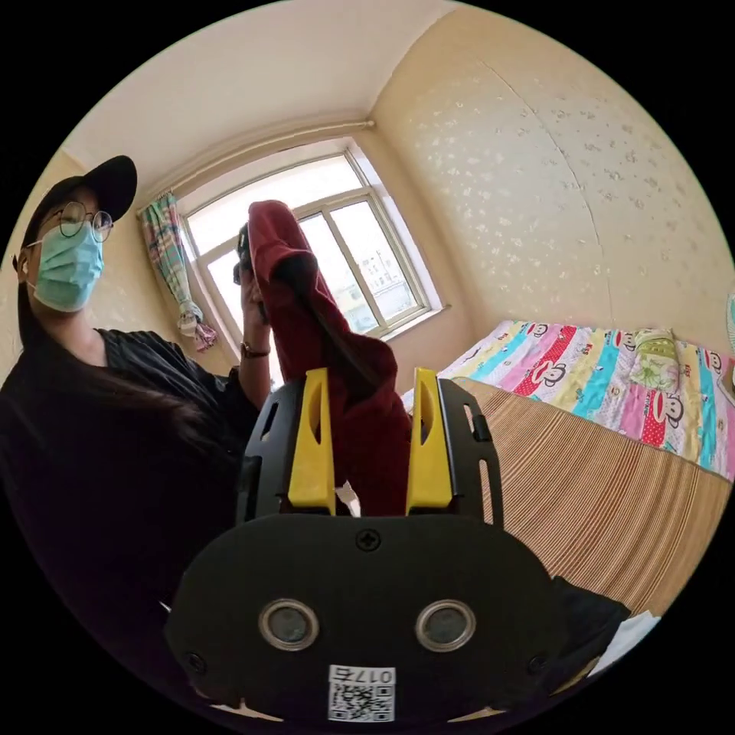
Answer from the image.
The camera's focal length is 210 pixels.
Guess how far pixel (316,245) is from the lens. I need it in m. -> Approximately 1.56 m.
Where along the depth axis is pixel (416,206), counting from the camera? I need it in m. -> Estimated at 1.54 m.
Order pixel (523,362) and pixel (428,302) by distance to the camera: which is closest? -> It's pixel (523,362).
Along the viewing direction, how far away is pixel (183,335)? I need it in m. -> I'd estimate 1.19 m.
